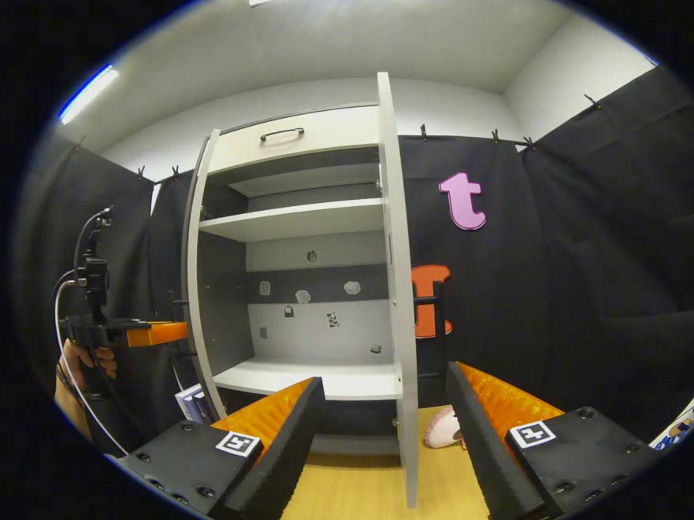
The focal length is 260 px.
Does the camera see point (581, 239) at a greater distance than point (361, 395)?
yes

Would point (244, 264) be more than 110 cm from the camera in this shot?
no

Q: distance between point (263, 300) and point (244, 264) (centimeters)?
12.4 cm

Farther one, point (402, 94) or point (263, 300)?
point (402, 94)

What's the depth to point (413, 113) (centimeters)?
115.4 cm

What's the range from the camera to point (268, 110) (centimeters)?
129.2 cm

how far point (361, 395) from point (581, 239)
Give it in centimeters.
87.4 cm

